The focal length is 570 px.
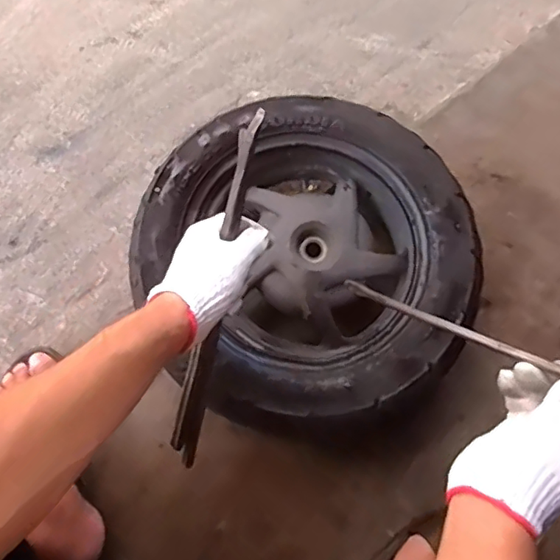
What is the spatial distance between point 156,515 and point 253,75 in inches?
25.76

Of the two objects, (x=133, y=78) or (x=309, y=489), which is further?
(x=133, y=78)

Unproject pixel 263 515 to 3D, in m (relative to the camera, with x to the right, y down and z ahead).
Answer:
(-0.021, 0.282, 0.716)

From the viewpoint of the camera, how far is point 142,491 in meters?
0.707

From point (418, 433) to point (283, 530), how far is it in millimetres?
201

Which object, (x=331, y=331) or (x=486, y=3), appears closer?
(x=331, y=331)

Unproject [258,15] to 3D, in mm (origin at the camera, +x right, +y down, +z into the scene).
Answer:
(-37, -455, 940)

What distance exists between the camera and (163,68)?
0.921 metres

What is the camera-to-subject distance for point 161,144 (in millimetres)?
856

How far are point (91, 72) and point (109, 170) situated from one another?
0.211 meters

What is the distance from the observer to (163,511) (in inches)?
27.77

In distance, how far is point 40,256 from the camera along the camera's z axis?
80.5 cm

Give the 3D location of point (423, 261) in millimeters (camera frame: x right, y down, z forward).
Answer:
(164, -22, 659)

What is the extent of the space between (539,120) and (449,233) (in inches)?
14.04

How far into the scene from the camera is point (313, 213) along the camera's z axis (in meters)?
0.708

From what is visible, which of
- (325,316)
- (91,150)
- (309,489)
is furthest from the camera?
(91,150)

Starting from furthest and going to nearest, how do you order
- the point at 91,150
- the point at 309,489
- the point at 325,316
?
the point at 91,150
the point at 309,489
the point at 325,316

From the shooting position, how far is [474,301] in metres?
0.644

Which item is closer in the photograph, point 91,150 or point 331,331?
point 331,331

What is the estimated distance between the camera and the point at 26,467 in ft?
1.150

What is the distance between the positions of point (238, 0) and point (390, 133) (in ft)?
1.552

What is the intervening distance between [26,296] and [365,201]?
0.485 metres

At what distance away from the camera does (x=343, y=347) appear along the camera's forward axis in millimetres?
678
